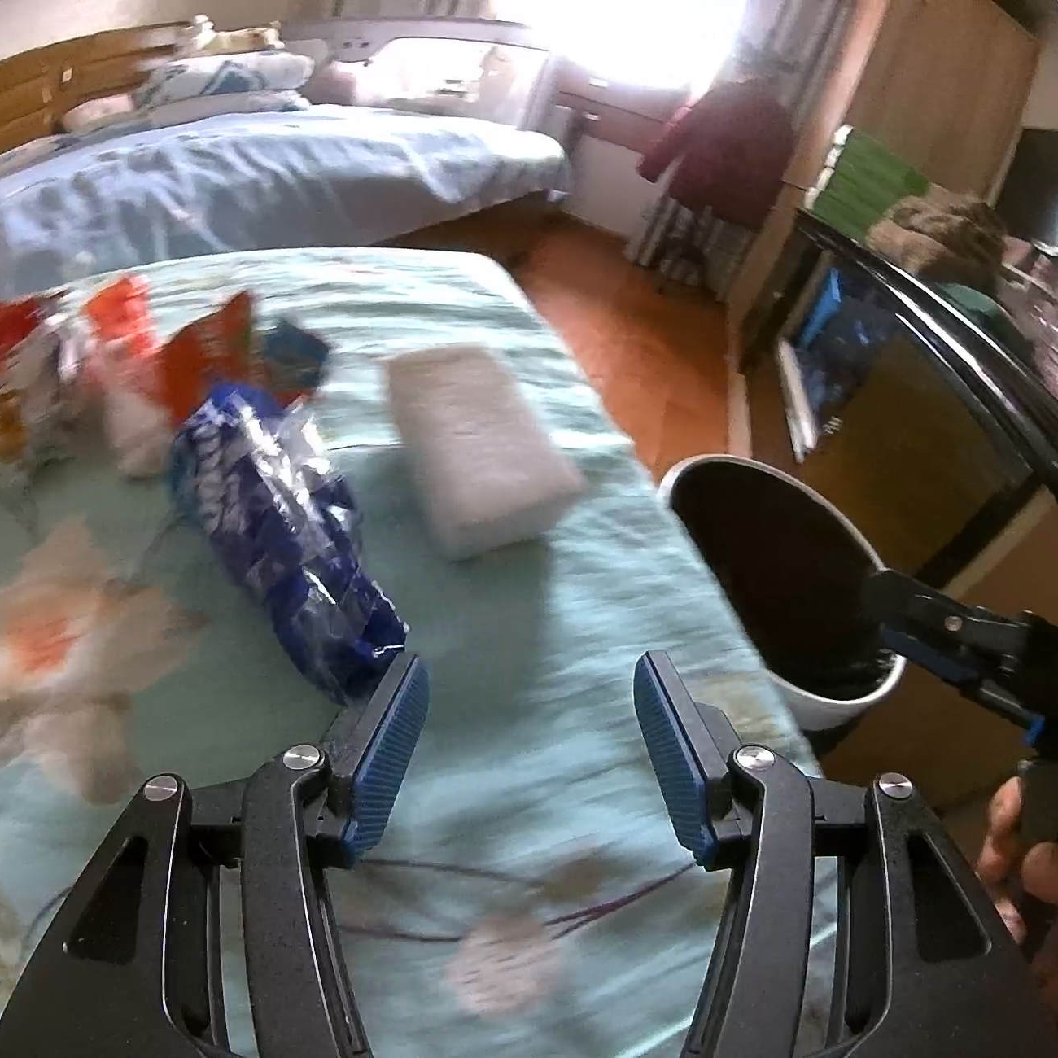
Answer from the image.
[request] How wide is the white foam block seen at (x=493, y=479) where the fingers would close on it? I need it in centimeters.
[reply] 4.9 centimeters.
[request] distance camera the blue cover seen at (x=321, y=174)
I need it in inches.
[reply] 21.2 inches.
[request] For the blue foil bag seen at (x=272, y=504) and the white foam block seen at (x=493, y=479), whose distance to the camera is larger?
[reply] The white foam block.
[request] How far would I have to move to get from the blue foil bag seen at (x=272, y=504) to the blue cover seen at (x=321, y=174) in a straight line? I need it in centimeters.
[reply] 69.1 centimeters.
